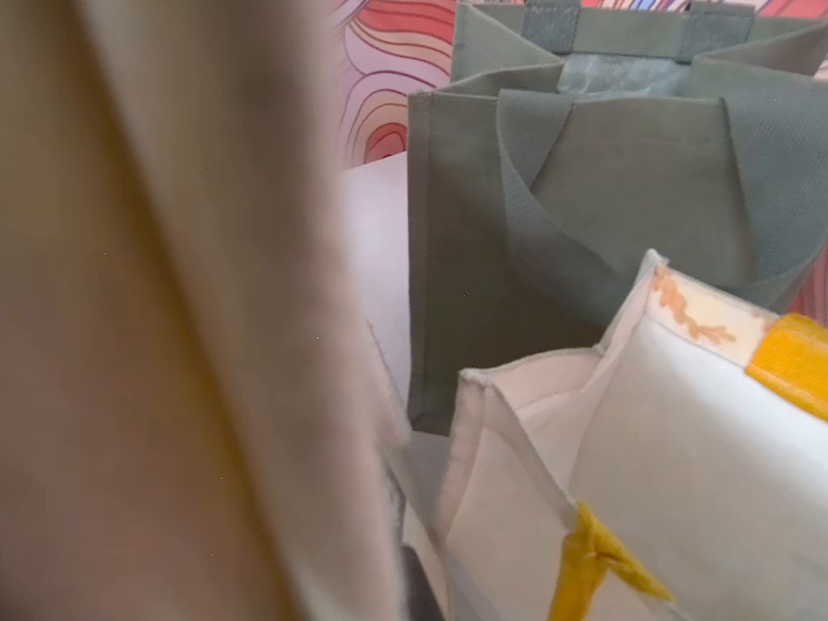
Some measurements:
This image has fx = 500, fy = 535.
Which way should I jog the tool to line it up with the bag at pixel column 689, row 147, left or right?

right

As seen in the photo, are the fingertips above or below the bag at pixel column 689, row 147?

below

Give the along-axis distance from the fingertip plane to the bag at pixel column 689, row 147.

around 8.8 in

